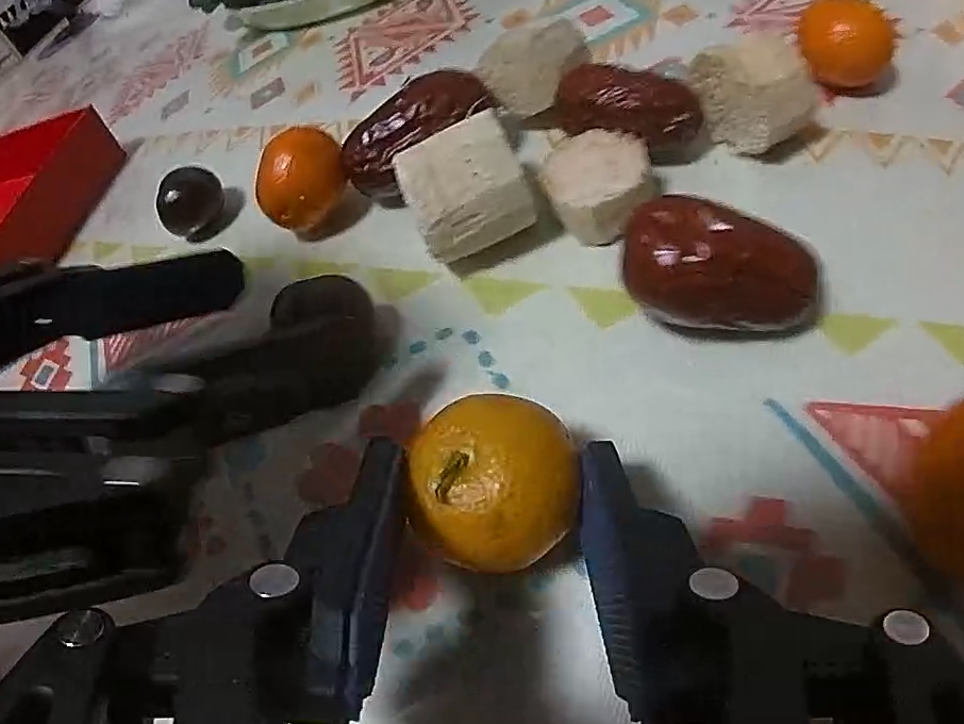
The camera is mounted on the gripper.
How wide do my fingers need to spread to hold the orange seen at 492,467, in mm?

29

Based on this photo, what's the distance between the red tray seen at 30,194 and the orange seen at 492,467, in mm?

255

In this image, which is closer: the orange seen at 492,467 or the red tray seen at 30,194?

orange

